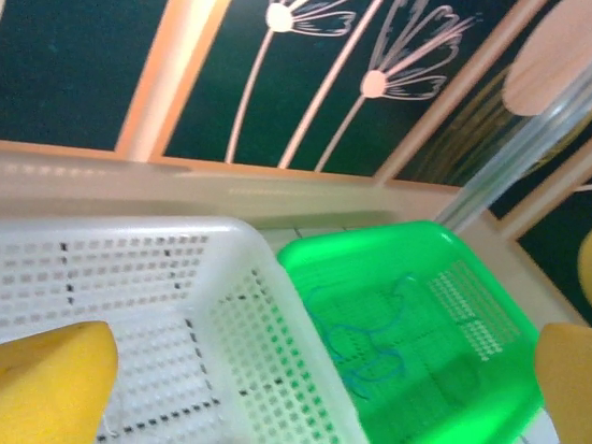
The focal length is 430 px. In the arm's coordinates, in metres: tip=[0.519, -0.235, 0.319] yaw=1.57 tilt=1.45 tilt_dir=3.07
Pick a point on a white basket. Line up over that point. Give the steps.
White basket: pixel (226, 363)
Where the gripper would land: below the image
Gap right in the image ≈ 0.064 m
Gap up in the image ≈ 0.177 m
Image right, in the arm's axes = (cos(yaw), sin(yaw)) = (cos(1.57), sin(1.57)) = (0.001, 1.000)
Image up, in the arm's axes = (-sin(yaw), cos(yaw)) = (-1.000, 0.001)
Move = gap right · image right + gap up · image up = 0.064 · (0.001, 1.000) + 0.177 · (-1.000, 0.001) = (-0.177, 0.064) m
Target = tip + move = (0.519, -0.235) + (-0.177, 0.064) = (0.342, -0.171) m
Length of the move = √((-0.177)² + 0.064²) = 0.188 m
Already lined up (within 0.02 m)? 0.188 ≥ 0.02, so no
